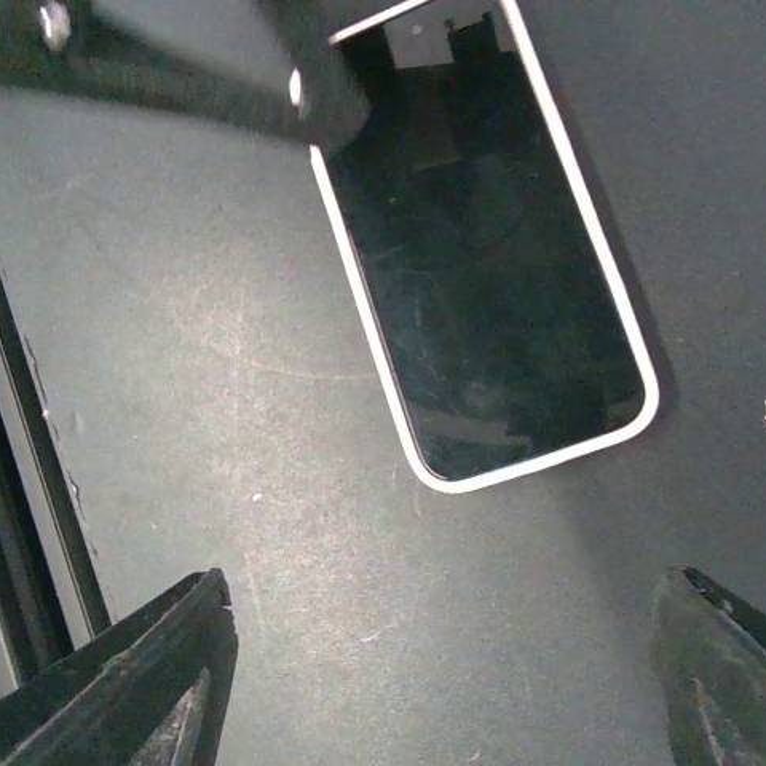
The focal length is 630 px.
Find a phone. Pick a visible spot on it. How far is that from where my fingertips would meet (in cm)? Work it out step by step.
Where the fingertips would meet: pixel (442, 602), depth: about 9.6 cm
Phone: pixel (514, 366), depth: about 19.3 cm
Ahead = object depth - fingertip depth = 19.3 - 9.6 = 9.7 cm
Right of the fingertips: about 2.5 cm
Down from the fingertips: about -3.9 cm
Total distance = sqrt(ahead^2 + right^2 + down^2) = sqrt(9.7^2 + 2.5^2 + (-3.9)^2) = 10.7 cm
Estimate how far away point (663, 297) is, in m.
0.19
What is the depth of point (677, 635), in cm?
8.5
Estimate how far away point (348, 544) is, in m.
0.20
